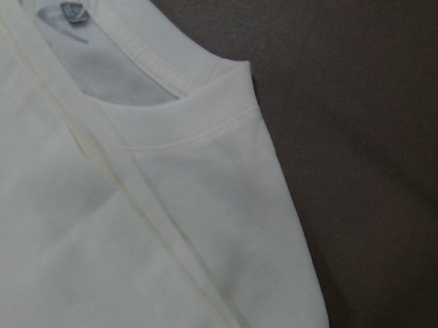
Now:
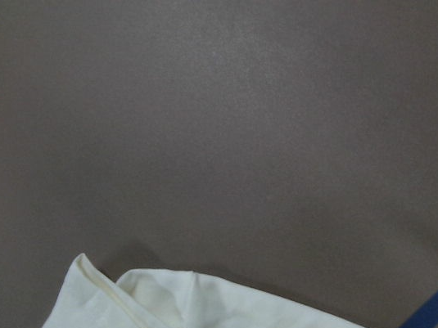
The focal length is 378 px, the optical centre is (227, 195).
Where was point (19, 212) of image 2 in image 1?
out of view
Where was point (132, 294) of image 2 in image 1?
out of view
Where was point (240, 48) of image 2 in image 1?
out of view
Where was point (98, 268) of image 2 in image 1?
out of view
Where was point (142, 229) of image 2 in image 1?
out of view
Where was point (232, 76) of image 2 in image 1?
out of view
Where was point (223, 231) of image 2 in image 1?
out of view
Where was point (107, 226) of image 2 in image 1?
out of view
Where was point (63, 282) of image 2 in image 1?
out of view
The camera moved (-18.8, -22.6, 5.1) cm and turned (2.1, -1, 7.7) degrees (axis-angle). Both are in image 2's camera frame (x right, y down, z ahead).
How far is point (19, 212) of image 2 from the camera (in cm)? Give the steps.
In image 1: out of view, so can't triangulate
Depth by eye ≈ 22.4 cm
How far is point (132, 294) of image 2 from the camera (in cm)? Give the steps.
In image 1: out of view, so can't triangulate
Depth by eye ≈ 19.9 cm
